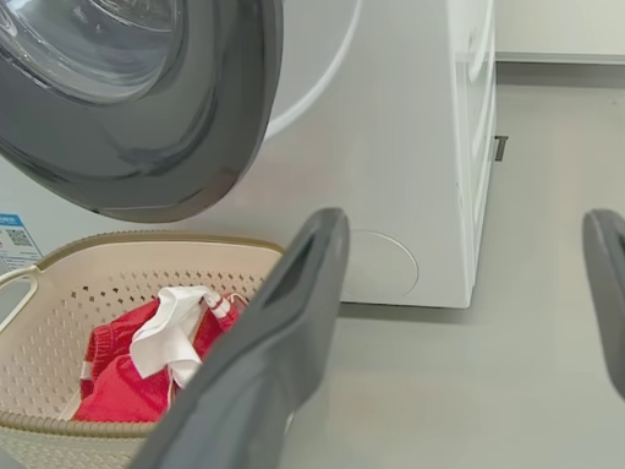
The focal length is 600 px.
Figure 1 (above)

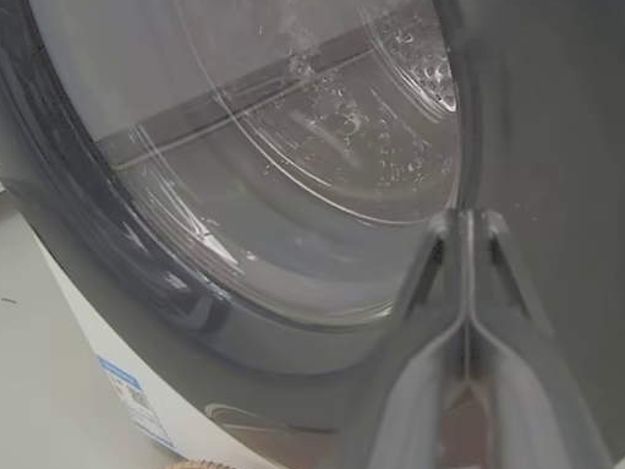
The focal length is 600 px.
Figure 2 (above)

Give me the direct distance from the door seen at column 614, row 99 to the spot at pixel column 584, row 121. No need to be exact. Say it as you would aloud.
One centimetre.
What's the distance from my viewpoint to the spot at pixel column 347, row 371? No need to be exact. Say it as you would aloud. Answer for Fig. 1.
Sixty-six centimetres.
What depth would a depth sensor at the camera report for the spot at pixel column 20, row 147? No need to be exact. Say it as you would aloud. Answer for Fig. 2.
Forty-one centimetres.
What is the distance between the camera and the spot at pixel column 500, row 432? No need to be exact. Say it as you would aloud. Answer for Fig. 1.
Fifty-seven centimetres.
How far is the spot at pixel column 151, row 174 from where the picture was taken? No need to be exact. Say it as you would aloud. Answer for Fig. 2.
Forty-one centimetres.
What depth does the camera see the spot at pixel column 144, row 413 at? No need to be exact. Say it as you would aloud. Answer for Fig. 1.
Fifty-seven centimetres.
